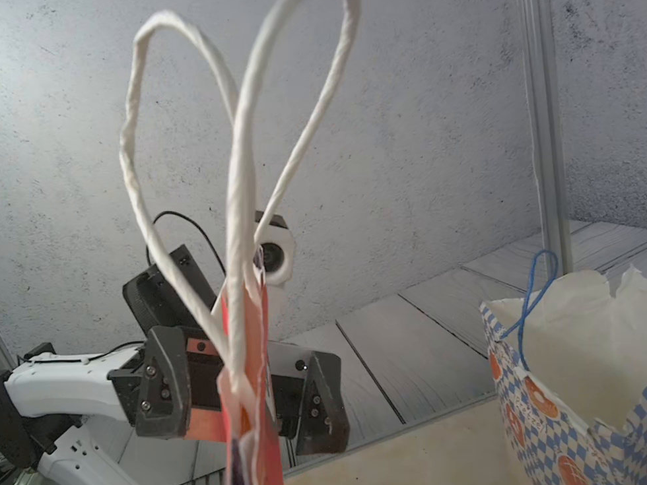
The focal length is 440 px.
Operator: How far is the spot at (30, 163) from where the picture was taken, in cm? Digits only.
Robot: 62.9
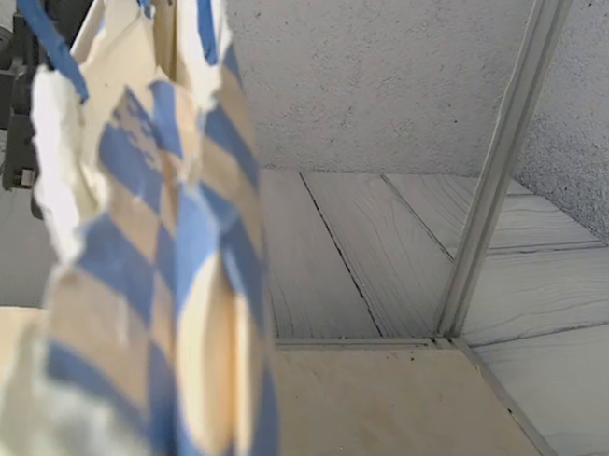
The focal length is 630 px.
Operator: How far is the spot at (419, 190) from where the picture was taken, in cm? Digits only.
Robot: 89.3
